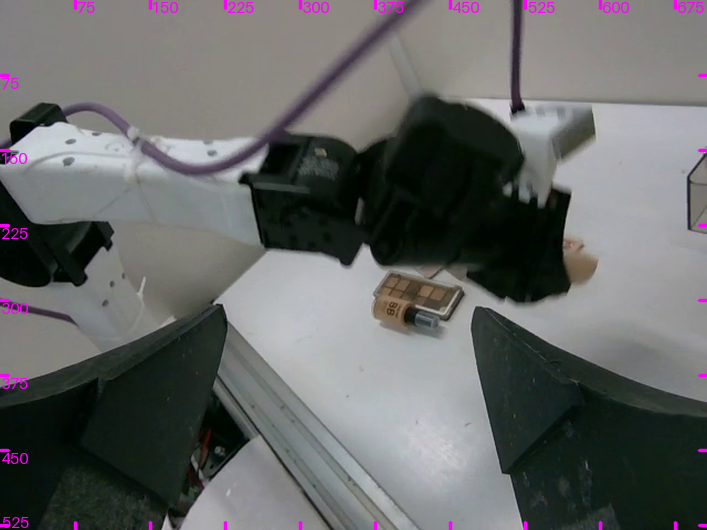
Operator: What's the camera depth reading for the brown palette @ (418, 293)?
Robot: 61.8 cm
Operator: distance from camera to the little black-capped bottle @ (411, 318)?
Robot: 56.7 cm
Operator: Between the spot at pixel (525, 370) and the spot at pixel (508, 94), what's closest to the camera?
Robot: The spot at pixel (525, 370)
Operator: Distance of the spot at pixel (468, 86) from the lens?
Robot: 94.9 cm
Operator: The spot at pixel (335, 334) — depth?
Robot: 64.2 cm
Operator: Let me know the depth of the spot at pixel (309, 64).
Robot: 88.0 cm
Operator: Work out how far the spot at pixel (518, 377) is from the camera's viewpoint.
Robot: 10.5 cm
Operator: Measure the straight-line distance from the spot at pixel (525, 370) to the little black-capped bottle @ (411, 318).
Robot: 46.9 cm
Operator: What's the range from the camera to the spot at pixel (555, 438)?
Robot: 8.6 cm
